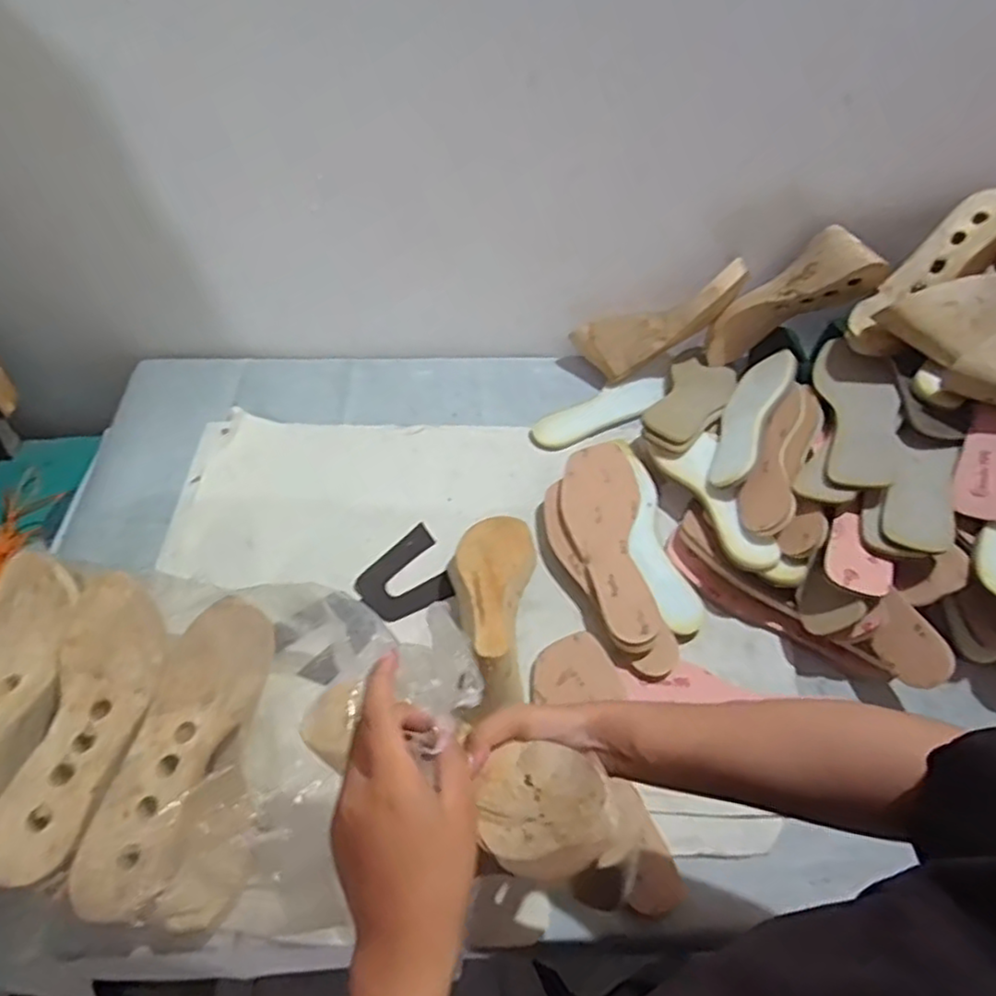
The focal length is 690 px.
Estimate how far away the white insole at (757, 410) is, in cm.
81.5
